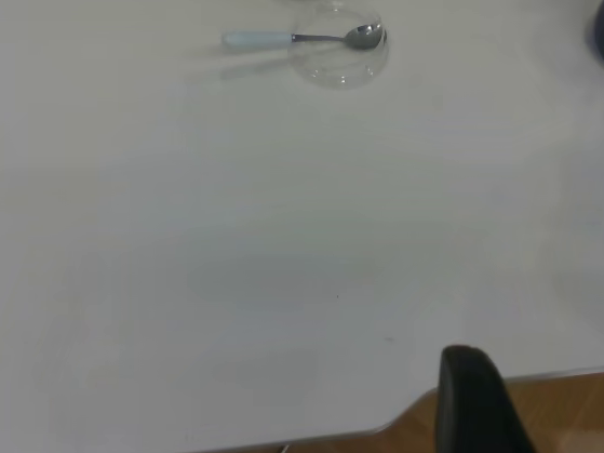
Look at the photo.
Question: Identify whichever of the surface at (571, 439) and the surface at (367, 254) lies farther from the camera.
A. the surface at (571, 439)
B. the surface at (367, 254)
Answer: A

Question: Which has the larger depth value, the spoon at (294, 40) or the surface at (222, 308)?
A. the surface at (222, 308)
B. the spoon at (294, 40)
Answer: B

Question: Compute the depth of the surface at (191, 224) in camera coordinates.
A. 0.877 m
B. 0.514 m
Answer: B

Question: Judging from the image, how far is the surface at (191, 224) from the spoon at (294, 40)?
A. 0.118 m
B. 0.195 m
C. 0.533 m
D. 0.322 m
Answer: B

Question: How far into the scene is the surface at (36, 69), counting from the camera?
A. 0.573 m
B. 0.378 m
Answer: A

Question: From where this photo was taken, how far away is the surface at (120, 188)?
A. 0.116 m
B. 0.318 m
C. 0.192 m
D. 0.527 m
Answer: D

